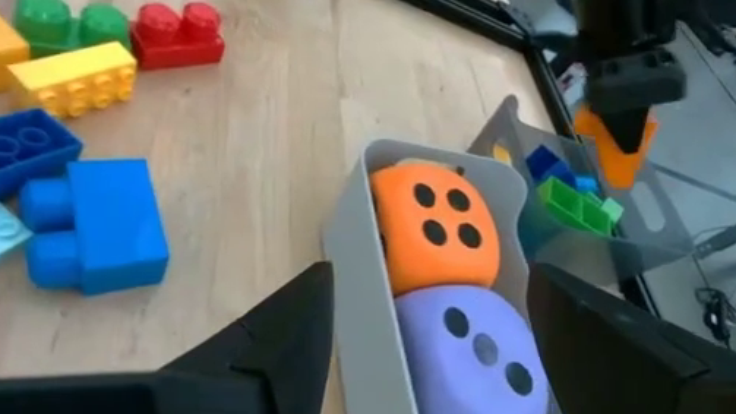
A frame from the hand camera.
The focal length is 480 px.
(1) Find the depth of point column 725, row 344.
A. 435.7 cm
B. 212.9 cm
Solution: B
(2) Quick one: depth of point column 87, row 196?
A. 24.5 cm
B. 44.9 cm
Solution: A
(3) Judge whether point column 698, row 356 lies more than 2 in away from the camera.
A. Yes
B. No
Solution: A
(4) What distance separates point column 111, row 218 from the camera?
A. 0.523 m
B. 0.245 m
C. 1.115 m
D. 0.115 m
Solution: B
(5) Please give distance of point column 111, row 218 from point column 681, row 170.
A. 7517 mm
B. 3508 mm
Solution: B
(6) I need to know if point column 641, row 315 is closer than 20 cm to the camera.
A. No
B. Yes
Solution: B
